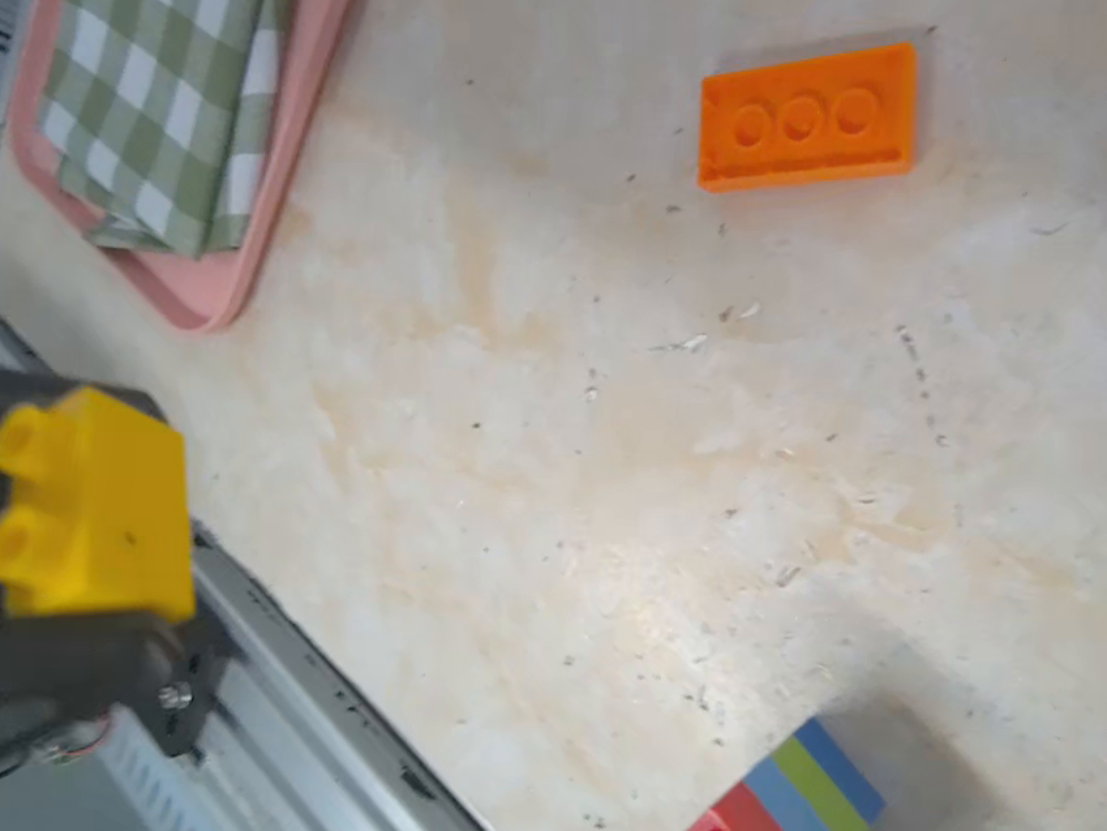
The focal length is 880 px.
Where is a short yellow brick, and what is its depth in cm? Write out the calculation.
Position in the image: (98, 505)
Edge pixels: (88, 612), (99, 392)
Size in the image = √((99 - 88)² + (612 - 392)²) = 220 px
Physical size ≈ 2.9 cm
Depth = focal length · physical size / size in the image = 880 · 2.9 / 220 = 11.6 cm
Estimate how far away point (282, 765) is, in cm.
39.4
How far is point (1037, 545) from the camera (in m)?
0.237
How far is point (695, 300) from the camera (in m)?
0.289
